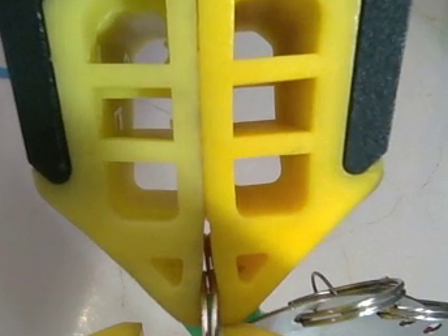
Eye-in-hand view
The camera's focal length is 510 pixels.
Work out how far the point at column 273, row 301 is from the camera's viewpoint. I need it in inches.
11.3 in
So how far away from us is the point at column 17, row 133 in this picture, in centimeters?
41.9 cm
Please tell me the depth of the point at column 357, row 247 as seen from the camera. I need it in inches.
11.9 in
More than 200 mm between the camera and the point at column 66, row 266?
yes
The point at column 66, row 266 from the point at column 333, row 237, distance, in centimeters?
16.7 cm
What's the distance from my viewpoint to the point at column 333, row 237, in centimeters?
30.7 cm
